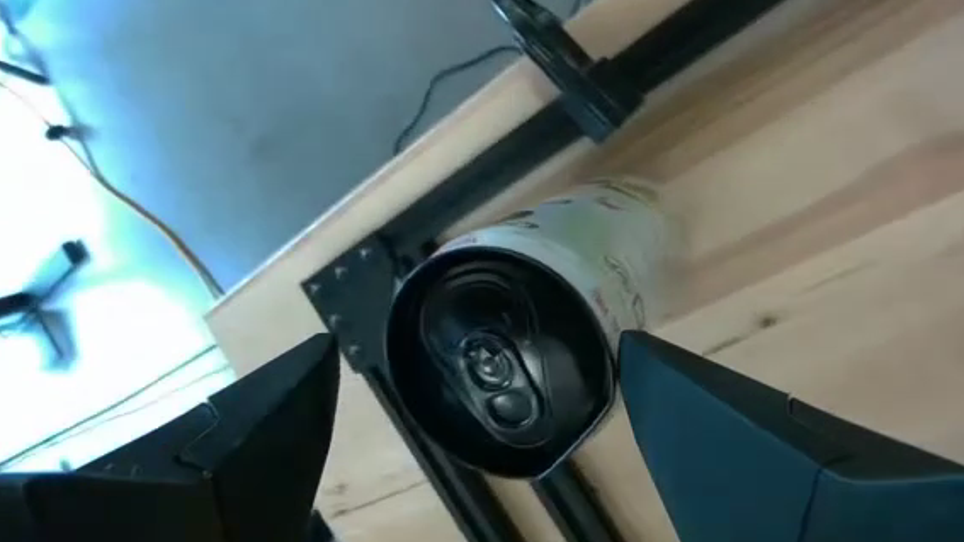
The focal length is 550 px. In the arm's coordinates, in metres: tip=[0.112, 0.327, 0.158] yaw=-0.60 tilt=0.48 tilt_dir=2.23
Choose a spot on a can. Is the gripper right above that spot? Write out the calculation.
Can: at (519, 303)
Where the gripper would land: (500, 344)
Offset right in the image ≈ 0.003 m
Offset up in the image ≈ 0.009 m
Image right, in the arm's axes = (cos(yaw), sin(yaw)) = (cos(-0.60), sin(-0.60)) = (0.825, -0.565)
Image up, in the arm's axes = (-sin(yaw), cos(yaw)) = (0.565, 0.825)
Move = offset right × image right + offset up × image up = 0.003 × (0.825, -0.565) + 0.009 × (0.565, 0.825) = (0.008, 0.006) m
Goal = tip + move = (0.112, 0.327) + (0.008, 0.006) = (0.120, 0.333) m
Length of the move = √(0.008² + 0.006²) = 0.010 m
Lined up (within 0.02 m)? 0.010 < 0.02, so yes
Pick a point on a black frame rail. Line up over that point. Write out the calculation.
Black frame rail: at (349, 289)
Where the gripper would land: (500, 344)
Offset right in the image ≈ -0.135 m
Offset up in the image ≈ -0.035 m, after correcting for the viewing angle (in raw pixels, the point is above the landing spot)
Image right, in the arm's axes = (cos(yaw), sin(yaw)) = (cos(-0.60), sin(-0.60)) = (0.825, -0.565)
Image up, in the arm's axes = (-sin(yaw), cos(yaw)) = (0.565, 0.825)
Move = offset right × image right + offset up × image up = -0.135 × (0.825, -0.565) + (-0.035) × (0.565, 0.825) = (-0.131, 0.047) m
Goal = tip + move = (0.112, 0.327) + (-0.131, 0.047) = (-0.019, 0.374) m
Length of the move = √((-0.131)² + 0.047²) = 0.139 m
Lined up before moving (within 0.02 m)? 0.139 ≥ 0.02, so no
